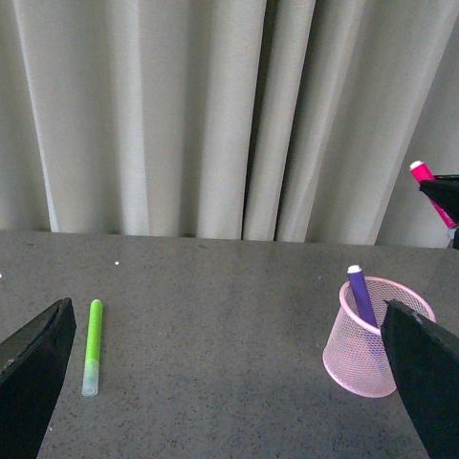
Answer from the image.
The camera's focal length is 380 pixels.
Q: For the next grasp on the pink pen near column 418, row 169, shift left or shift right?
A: Right.
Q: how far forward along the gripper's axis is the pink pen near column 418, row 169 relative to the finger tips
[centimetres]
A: 27.7 centimetres.
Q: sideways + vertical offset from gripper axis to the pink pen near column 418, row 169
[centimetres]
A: 21.6 centimetres right and 6.1 centimetres down.
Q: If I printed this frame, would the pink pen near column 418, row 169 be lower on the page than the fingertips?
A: No.
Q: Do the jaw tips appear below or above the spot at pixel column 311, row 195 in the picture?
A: Below.
